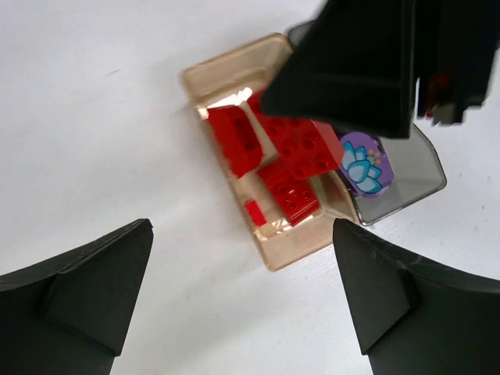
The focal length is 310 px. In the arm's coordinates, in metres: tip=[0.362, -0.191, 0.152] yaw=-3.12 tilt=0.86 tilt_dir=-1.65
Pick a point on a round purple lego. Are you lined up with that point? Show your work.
Round purple lego: at (365, 167)
Going straight down, the gripper lands at: (227, 203)
Error right in the picture ≈ 0.118 m
Error up in the picture ≈ 0.033 m
Picture right, in the arm's axes = (cos(yaw), sin(yaw)) = (cos(-3.12), sin(-3.12)) = (-1.000, -0.022)
Picture up, in the arm's axes = (-sin(yaw), cos(yaw)) = (0.022, -1.000)
Move = error right × picture right + error up × picture up = 0.118 × (-1.000, -0.022) + 0.033 × (0.022, -1.000) = (-0.117, -0.036) m
Goal = tip + move = (0.362, -0.191) + (-0.117, -0.036) = (0.245, -0.227) m
Distance to move = √((-0.117)² + (-0.036)²) = 0.122 m
Lined up (within 0.02 m)? 0.122 ≥ 0.02, so no
